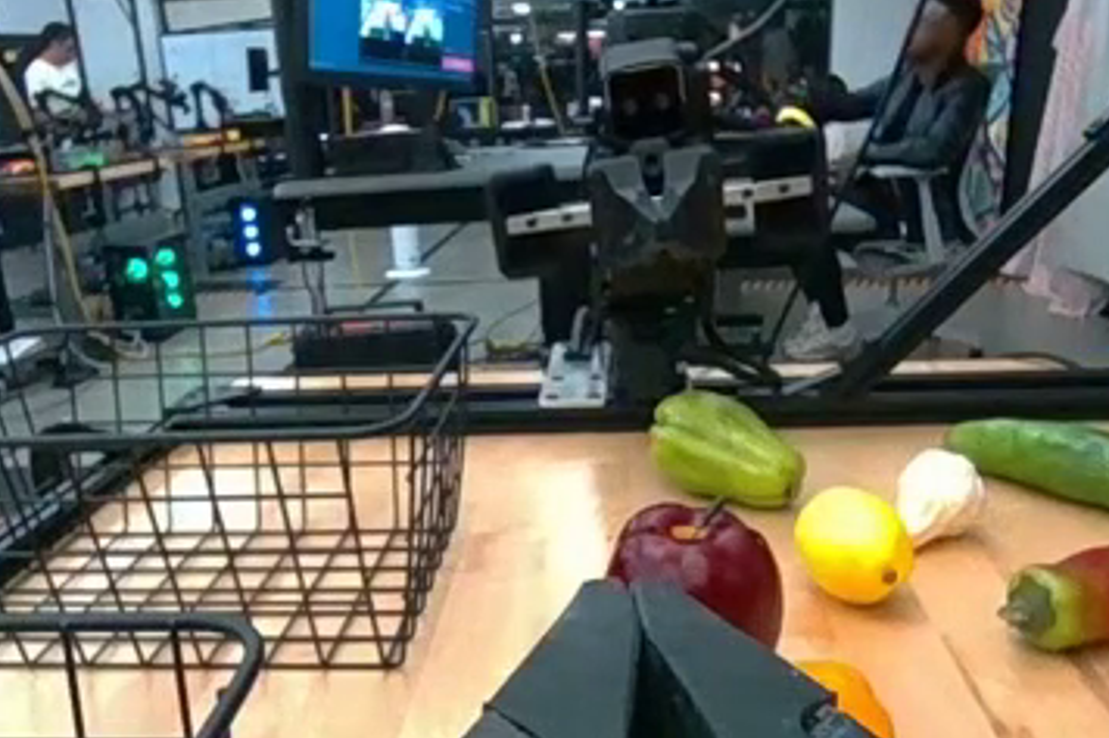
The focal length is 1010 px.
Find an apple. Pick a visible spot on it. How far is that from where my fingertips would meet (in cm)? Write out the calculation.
Where the fingertips would meet: at (634, 644), depth ≈ 11.0 cm
Apple: at (690, 546), depth ≈ 38.4 cm
Ahead = object depth − fingertip depth = 38.4 − 11.0 = 27.4 cm
Right of the fingertips ≈ 4.7 cm
Down from the fingertips ≈ 1.1 cm
Straight-line distance = √(ahead² + right² + down²) = √(27.4² + 4.7² + 1.1²) = 27.8 cm
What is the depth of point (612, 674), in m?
0.082
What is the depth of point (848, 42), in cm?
482.9
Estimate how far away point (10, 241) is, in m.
5.035
